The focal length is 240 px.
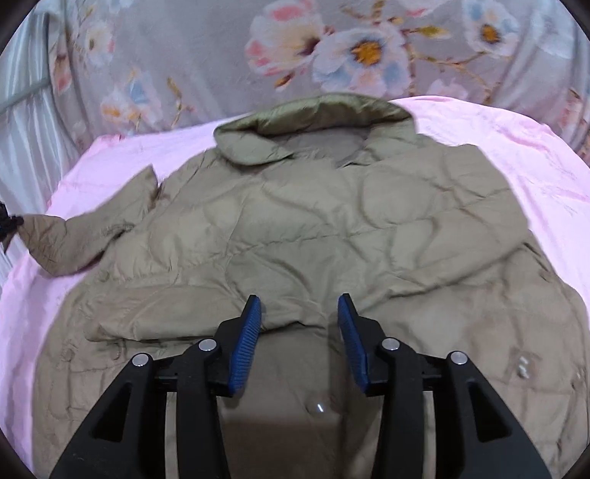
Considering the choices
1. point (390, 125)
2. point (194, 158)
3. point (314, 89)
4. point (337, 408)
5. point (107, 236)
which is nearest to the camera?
point (337, 408)

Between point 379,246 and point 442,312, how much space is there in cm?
6.3

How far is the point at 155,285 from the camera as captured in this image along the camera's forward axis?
0.549 feet

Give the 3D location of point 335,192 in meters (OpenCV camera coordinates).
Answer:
(0.035, -0.041, 0.201)

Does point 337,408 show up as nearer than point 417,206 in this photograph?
Yes

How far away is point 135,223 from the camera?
24.0 centimetres

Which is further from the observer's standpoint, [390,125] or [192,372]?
[390,125]

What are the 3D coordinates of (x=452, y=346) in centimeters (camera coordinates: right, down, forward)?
(8.7, 6.0, 10.0)

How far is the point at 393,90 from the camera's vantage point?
421 mm

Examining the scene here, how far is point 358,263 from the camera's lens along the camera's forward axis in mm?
150

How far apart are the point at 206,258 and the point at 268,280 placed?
0.202 ft

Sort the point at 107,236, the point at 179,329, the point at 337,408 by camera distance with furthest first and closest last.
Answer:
the point at 107,236 > the point at 179,329 > the point at 337,408

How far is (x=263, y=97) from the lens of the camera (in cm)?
47.7

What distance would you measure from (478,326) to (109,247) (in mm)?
365

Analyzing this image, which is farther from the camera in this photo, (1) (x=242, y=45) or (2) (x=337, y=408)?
(1) (x=242, y=45)

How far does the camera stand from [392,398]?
0.050 m

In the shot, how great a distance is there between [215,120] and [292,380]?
1.972 feet

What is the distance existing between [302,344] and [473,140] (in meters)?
0.448

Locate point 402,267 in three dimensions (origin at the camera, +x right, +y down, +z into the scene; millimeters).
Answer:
(70, 18, 141)

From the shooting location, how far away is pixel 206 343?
75mm

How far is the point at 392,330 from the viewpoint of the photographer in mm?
117

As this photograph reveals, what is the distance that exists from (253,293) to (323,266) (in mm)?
48

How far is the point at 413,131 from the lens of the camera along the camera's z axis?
25.6 centimetres
